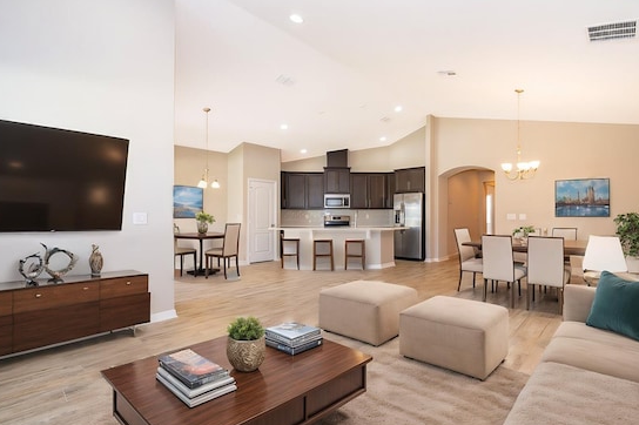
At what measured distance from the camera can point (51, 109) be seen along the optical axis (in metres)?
3.29

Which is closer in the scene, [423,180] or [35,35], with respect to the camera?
[35,35]

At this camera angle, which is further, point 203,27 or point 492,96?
point 492,96

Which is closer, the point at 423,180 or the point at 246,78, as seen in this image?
the point at 246,78

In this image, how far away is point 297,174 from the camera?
1021cm

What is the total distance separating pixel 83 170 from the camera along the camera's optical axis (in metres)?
3.46

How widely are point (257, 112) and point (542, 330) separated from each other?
19.4 feet

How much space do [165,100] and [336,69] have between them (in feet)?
9.32

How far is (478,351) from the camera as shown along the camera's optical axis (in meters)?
2.51

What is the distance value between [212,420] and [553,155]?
7459mm

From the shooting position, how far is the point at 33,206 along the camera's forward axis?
125 inches

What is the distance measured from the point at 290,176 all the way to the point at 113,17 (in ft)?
22.0

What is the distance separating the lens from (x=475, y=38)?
381cm

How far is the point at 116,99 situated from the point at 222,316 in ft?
8.63

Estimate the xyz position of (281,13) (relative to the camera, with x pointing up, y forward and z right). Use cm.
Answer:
(228, 409, -44)

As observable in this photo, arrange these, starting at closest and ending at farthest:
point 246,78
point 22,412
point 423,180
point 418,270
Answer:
point 22,412 → point 246,78 → point 418,270 → point 423,180

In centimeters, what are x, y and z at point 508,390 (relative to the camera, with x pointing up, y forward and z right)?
(-122, 238, 129)

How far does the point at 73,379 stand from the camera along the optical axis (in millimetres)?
2611

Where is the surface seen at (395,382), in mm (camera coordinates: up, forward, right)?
(-1218, 2497, 544)

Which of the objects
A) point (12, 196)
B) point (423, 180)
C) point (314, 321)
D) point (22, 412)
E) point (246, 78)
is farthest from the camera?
point (423, 180)

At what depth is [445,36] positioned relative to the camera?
154 inches

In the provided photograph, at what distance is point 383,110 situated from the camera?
7878 millimetres

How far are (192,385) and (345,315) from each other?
2033mm
